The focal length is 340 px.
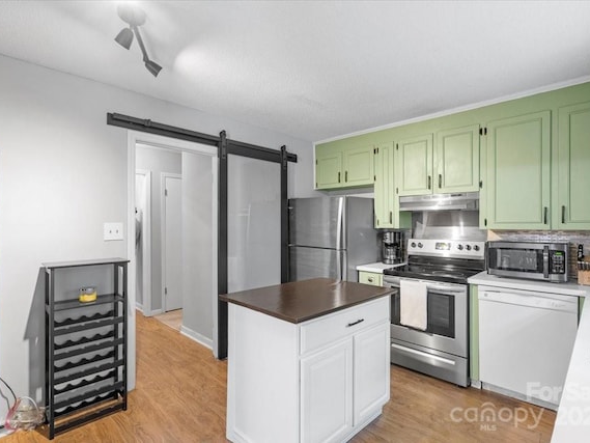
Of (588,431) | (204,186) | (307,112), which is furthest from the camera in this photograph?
(204,186)

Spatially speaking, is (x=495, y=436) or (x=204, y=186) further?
(x=204, y=186)

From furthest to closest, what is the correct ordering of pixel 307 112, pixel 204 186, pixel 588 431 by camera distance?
pixel 204 186 > pixel 307 112 > pixel 588 431

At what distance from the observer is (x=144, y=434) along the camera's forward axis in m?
2.15

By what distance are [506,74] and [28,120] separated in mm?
3193

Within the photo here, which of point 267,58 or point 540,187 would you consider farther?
point 540,187

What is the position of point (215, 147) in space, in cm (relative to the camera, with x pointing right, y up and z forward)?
(-76, 70, 329)

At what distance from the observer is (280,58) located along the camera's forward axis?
2.14 meters

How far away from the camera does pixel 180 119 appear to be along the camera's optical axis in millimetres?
3009

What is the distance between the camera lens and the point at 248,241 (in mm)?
3557

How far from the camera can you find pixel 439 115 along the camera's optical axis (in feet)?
10.3

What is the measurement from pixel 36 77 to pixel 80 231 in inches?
41.3

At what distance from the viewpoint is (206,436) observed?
6.95 ft

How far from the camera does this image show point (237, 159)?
346 cm

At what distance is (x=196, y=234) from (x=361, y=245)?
1.86m

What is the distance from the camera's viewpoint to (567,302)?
225cm

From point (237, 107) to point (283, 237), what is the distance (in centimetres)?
149

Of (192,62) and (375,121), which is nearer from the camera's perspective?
(192,62)

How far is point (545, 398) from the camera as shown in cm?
236

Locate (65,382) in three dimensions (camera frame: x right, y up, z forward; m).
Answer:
(-1.53, -1.07, 2.31)

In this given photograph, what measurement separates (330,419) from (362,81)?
2198mm

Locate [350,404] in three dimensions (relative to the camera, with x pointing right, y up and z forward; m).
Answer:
(0.32, -1.05, 1.97)

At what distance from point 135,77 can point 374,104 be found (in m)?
1.89
